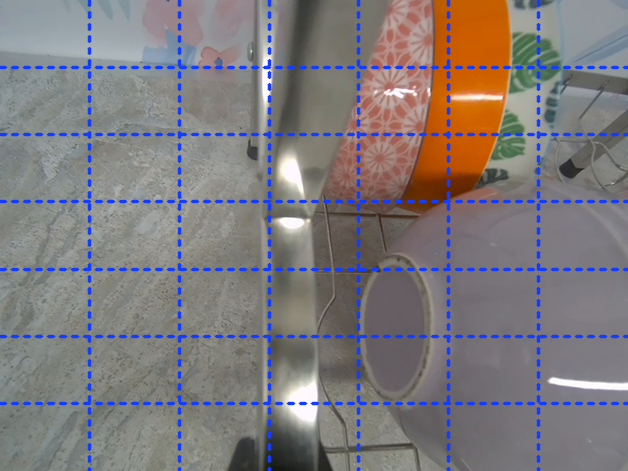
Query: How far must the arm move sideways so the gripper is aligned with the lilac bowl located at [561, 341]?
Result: 7.1 centimeters right
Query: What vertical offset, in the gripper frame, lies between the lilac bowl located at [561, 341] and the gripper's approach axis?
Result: 3.4 centimeters up
